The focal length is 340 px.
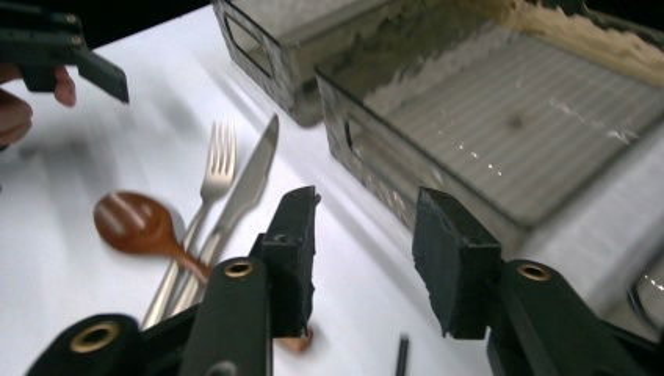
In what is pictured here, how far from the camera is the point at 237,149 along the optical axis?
0.283 m

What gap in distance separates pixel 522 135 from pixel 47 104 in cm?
45.9

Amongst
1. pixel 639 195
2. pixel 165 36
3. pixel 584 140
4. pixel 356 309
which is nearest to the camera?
pixel 356 309

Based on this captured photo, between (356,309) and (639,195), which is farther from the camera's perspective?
(639,195)

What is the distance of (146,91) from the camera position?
35.1 centimetres

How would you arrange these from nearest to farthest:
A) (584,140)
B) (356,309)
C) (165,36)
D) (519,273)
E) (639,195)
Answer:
(519,273) < (356,309) < (639,195) < (584,140) < (165,36)

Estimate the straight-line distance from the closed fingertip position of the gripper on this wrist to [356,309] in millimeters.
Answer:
100

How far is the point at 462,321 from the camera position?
76 mm

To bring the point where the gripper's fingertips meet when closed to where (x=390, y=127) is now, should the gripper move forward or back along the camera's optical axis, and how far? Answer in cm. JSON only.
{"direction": "forward", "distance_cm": 5.5}

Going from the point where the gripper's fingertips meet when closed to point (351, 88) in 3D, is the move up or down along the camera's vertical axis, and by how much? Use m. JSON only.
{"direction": "up", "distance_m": 0.077}

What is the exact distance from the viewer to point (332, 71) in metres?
0.220

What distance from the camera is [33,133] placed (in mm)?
329

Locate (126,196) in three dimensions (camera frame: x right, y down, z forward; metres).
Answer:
(-0.144, 0.006, 0.238)

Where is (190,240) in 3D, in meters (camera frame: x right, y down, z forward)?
(-0.095, 0.035, 0.228)

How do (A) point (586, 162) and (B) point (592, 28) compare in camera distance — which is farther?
(B) point (592, 28)

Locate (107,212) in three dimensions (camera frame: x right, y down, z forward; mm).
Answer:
(-152, 17, 230)

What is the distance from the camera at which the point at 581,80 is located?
0.284 m

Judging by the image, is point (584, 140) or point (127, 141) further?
point (127, 141)

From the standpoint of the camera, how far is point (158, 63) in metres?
0.383

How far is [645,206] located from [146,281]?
0.318 m

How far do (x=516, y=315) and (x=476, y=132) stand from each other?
22.7 cm

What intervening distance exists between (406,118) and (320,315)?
17.1cm

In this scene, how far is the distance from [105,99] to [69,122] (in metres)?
0.041

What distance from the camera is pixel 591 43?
0.298 m

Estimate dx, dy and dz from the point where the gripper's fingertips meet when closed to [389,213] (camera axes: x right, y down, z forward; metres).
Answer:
(0.030, 0.011, 0.114)

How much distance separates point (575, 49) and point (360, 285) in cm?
29.5

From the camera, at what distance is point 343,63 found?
223mm
